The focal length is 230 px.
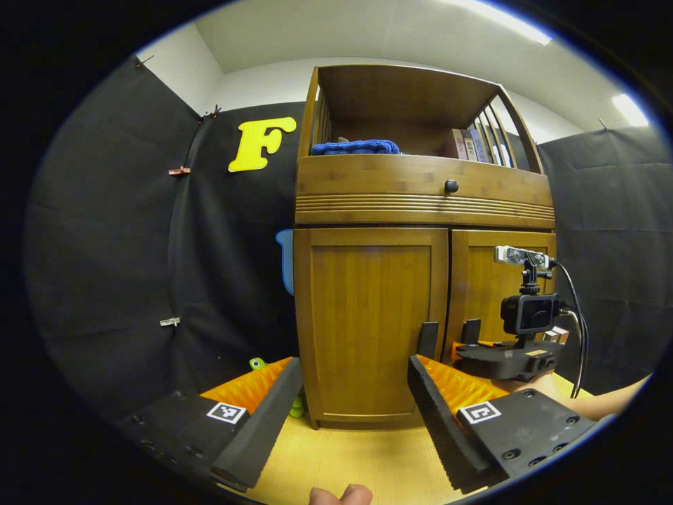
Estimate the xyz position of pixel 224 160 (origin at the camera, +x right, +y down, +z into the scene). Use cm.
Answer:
(-50.3, -45.8, 83.2)

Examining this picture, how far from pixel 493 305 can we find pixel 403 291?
0.197 m

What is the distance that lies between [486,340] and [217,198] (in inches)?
41.40

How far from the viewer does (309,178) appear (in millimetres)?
398

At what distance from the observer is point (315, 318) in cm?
39.7

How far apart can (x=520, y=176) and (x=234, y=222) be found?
0.946 metres

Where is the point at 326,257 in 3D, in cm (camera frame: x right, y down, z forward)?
(-1.8, 1.0, 39.4)

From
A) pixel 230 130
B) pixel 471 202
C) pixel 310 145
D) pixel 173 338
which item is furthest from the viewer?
pixel 230 130

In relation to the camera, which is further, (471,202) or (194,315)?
(194,315)

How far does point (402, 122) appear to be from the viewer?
74.5cm

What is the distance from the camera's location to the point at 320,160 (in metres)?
0.399

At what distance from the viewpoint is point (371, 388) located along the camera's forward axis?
39.0 centimetres

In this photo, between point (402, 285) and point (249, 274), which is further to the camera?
point (249, 274)

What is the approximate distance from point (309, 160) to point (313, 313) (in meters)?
0.331

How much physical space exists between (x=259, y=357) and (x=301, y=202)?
828mm

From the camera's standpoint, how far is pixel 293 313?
0.834 meters

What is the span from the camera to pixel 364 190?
384 mm

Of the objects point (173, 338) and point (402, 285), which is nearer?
point (402, 285)

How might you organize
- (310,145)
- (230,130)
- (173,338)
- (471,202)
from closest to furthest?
(471,202) → (310,145) → (173,338) → (230,130)

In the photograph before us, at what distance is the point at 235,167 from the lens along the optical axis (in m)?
0.832

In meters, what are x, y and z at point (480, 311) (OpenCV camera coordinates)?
(0.280, 0.132, 0.360)

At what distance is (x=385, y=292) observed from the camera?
1.258 ft

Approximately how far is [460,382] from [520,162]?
53.61 inches
